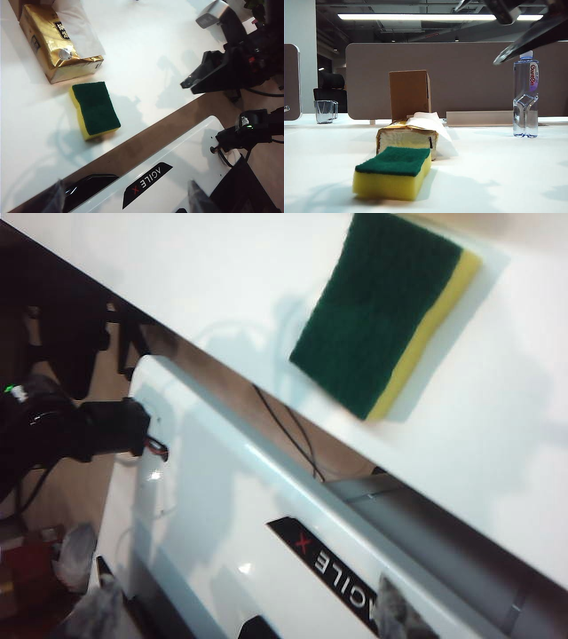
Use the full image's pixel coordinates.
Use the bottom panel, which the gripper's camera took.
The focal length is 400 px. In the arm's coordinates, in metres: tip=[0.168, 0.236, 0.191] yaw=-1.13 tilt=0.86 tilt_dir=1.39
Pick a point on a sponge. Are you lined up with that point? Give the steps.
Sponge: at (386, 312)
Where the gripper would land, going straight down: (493, 477)
Error right in the picture ≈ -0.052 m
Error up in the picture ≈ 0.087 m
Picture right, in the arm's axes = (cos(yaw), sin(yaw)) = (cos(-1.13), sin(-1.13)) = (0.427, -0.904)
Picture up, in the arm's axes = (-sin(yaw), cos(yaw)) = (0.904, 0.427)
Move = error right * picture right + error up * picture up = -0.052 * (0.427, -0.904) + 0.087 * (0.904, 0.427) = (0.056, 0.084) m
Goal = tip + move = (0.168, 0.236) + (0.056, 0.084) = (0.224, 0.320) m
Length of the move = sqrt(0.056^2 + 0.084^2) = 0.101 m
Lined up (within 0.02 m)? 0.101 >= 0.02, so no
